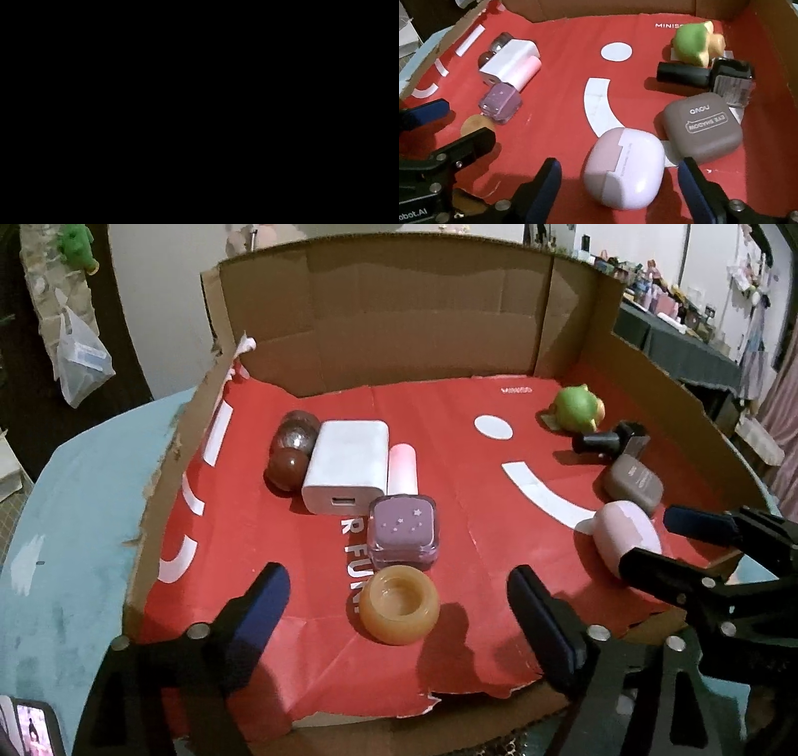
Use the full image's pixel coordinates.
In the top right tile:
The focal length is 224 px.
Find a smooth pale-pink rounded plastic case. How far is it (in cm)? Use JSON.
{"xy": [623, 171], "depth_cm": 12.0}
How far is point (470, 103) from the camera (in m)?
0.212
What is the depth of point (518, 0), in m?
0.284
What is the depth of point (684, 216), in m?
0.119
